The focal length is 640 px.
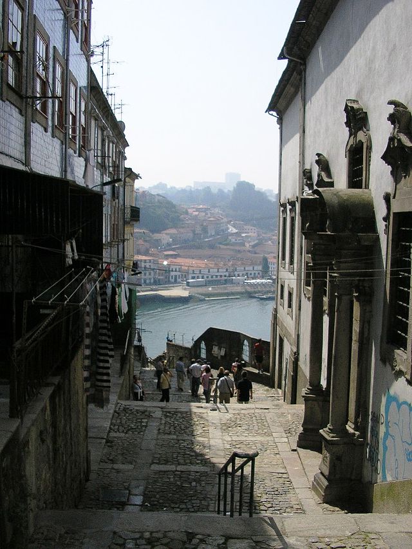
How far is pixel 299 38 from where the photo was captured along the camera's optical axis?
1603cm

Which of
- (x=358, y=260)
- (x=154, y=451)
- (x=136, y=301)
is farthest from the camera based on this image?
(x=136, y=301)

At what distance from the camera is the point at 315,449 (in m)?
12.6

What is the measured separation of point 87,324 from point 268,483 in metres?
4.13

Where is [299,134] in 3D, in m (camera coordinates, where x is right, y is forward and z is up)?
(2.75, 18.84, 4.12)

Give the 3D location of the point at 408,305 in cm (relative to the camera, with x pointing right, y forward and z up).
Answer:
(269, 848, -41)

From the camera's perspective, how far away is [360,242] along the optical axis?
9688 mm

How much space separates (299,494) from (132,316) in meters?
17.9

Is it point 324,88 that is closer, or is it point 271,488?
point 271,488

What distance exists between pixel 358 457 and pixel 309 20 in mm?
9955

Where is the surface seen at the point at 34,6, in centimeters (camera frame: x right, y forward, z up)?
(-299, 1112, 467)

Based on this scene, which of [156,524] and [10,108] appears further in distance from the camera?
[10,108]

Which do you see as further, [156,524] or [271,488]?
[271,488]

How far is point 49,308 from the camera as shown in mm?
10078

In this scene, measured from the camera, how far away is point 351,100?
11.0 m

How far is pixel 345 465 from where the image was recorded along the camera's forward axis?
33.5 feet

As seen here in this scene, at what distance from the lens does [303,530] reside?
22.2ft

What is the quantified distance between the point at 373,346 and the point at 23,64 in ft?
23.6

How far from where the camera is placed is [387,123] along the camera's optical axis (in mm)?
9148

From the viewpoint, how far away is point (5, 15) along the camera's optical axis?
926 cm

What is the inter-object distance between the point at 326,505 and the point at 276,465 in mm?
2033

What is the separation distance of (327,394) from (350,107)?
5689mm

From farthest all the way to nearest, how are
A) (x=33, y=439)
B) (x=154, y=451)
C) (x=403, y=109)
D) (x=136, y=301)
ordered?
(x=136, y=301), (x=154, y=451), (x=403, y=109), (x=33, y=439)
